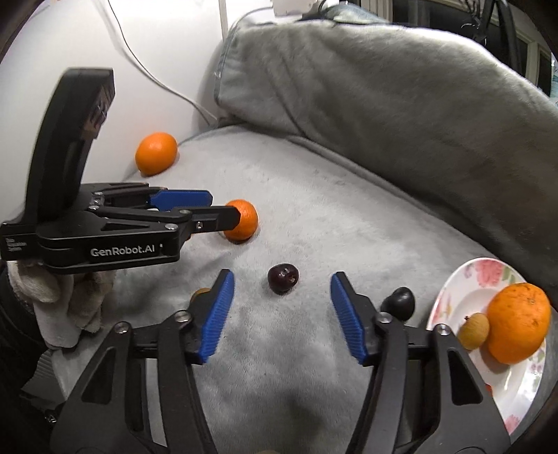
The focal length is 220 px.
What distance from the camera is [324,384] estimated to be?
0.357 ft

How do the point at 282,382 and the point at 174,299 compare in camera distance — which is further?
the point at 174,299

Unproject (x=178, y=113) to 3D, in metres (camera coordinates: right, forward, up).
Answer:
(-0.188, 0.328, 0.197)

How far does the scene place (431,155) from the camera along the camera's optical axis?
175 mm

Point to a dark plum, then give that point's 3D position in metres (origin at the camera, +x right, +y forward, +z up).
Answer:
(283, 278), at (0.002, 0.153, -0.042)

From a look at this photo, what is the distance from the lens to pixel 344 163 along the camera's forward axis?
0.275 m

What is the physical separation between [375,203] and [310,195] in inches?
2.88

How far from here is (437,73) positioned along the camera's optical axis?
12.1cm

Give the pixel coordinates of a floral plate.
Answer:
(467, 279)

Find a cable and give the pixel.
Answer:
[164,84]

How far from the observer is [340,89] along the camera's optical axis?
211 millimetres

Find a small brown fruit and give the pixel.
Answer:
(473, 331)

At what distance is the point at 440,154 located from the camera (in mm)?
165

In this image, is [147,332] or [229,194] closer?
[147,332]

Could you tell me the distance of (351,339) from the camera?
0.075 m

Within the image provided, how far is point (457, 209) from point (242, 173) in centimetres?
27.0

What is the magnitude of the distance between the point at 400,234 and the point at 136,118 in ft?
1.361

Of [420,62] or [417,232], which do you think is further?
[417,232]

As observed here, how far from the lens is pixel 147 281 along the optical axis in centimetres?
16.5

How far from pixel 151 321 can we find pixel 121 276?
0.065 m

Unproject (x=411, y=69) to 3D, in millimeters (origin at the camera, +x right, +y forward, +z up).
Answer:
(125, 138, 144)
